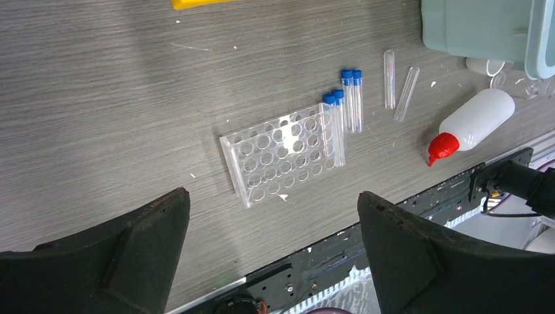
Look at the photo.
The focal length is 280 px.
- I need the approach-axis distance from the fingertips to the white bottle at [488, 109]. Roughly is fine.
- ~0.25 m
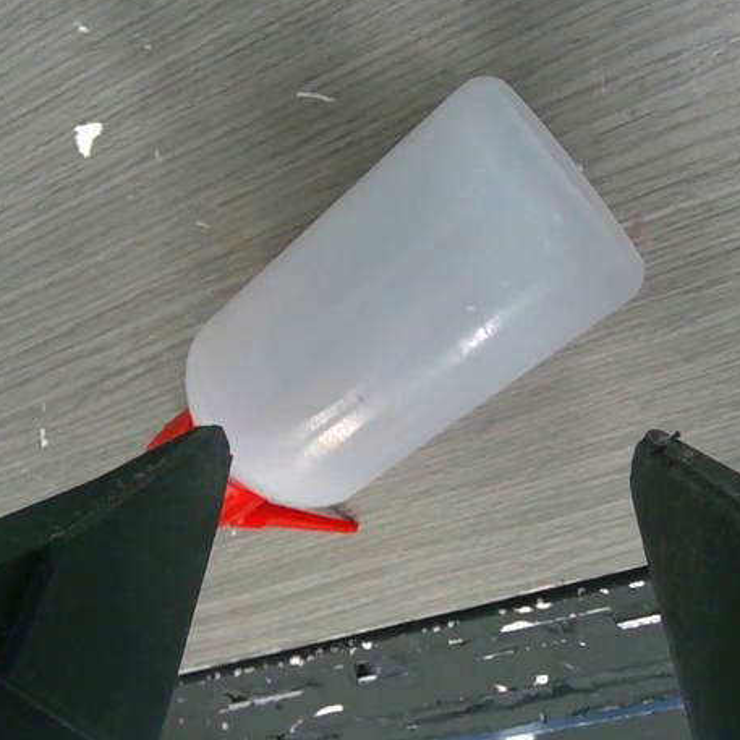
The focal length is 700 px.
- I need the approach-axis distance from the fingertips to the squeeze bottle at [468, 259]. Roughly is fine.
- ~0.02 m
